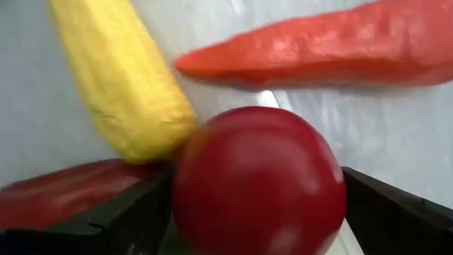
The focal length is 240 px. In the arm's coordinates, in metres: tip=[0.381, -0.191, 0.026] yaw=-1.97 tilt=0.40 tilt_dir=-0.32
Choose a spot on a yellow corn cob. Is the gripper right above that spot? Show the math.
Yellow corn cob: at (124, 83)
Going straight down, the gripper lands at: (252, 178)
Gap right in the picture ≈ -0.054 m
Gap up in the picture ≈ 0.041 m
Picture right, in the arm's axes = (cos(yaw), sin(yaw)) = (cos(-1.97), sin(-1.97)) = (-0.389, -0.921)
Picture up, in the arm's axes = (-sin(yaw), cos(yaw)) = (0.921, -0.389)
Move = gap right × picture right + gap up × picture up = -0.054 × (-0.389, -0.921) + 0.041 × (0.921, -0.389) = (0.059, 0.034) m
Target = tip + move = (0.381, -0.191) + (0.059, 0.034) = (0.440, -0.157) m
Distance to move = √(0.059² + 0.034²) = 0.068 m
Lined up (within 0.02 m)? 0.068 ≥ 0.02, so no
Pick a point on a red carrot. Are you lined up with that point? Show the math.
Red carrot: at (328, 49)
Going straight down, the gripper lands at: (252, 178)
Gap right in the picture ≈ 0.037 m
Gap up in the picture ≈ 0.061 m
Picture right, in the arm's axes = (cos(yaw), sin(yaw)) = (cos(-1.97), sin(-1.97)) = (-0.389, -0.921)
Picture up, in the arm's axes = (-sin(yaw), cos(yaw)) = (0.921, -0.389)
Move = gap right × picture right + gap up × picture up = 0.037 × (-0.389, -0.921) + 0.061 × (0.921, -0.389) = (0.042, -0.058) m
Target = tip + move = (0.381, -0.191) + (0.042, -0.058) = (0.423, -0.249) m
Distance to move = √(0.042² + (-0.058)²) = 0.072 m
Lined up (within 0.02 m)? 0.072 ≥ 0.02, so no
